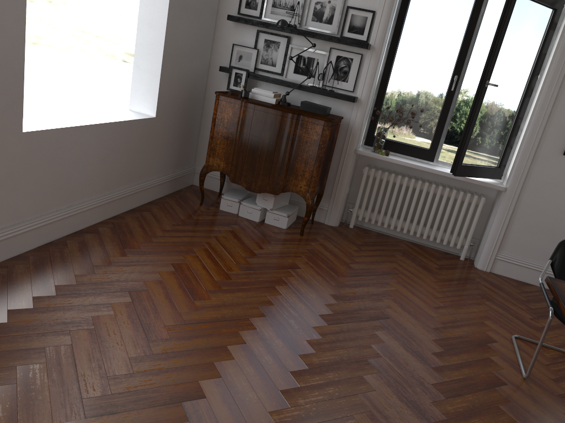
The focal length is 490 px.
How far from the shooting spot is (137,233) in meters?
4.22

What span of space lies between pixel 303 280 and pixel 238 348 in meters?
1.20

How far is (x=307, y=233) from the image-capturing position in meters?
5.12

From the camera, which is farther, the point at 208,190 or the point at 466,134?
the point at 208,190

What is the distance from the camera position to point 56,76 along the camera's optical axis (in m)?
15.0

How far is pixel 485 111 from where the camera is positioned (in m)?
4.62

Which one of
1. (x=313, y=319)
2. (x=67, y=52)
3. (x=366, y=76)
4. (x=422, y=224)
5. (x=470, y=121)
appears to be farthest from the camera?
(x=67, y=52)

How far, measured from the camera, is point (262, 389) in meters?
2.64

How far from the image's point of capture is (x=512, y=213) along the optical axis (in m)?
4.94

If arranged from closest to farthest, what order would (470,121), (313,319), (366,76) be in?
(313,319)
(470,121)
(366,76)

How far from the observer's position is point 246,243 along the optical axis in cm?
451

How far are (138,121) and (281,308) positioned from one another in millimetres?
2221

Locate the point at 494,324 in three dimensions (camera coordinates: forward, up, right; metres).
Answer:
(3.98, -0.83, 1.72)

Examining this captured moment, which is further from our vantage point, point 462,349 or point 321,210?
point 321,210

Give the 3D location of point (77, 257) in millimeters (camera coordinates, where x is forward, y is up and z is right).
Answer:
(3604, -261, -1510)

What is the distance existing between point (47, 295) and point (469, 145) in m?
3.84

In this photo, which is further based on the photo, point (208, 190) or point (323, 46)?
point (208, 190)

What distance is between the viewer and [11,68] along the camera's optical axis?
9.76 feet

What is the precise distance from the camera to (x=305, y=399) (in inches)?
104

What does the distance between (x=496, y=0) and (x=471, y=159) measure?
4.00 m

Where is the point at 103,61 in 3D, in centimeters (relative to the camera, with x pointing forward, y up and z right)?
(2256, 740, -826)

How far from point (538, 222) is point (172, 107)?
386 centimetres

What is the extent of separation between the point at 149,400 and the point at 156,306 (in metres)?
0.88
